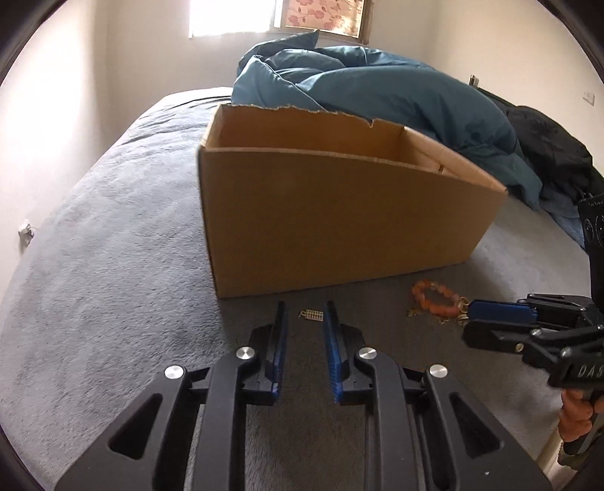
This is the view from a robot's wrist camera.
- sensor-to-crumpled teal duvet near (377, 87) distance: 400 millimetres.
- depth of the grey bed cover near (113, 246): 183 millimetres.
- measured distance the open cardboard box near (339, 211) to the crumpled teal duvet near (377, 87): 461 millimetres.
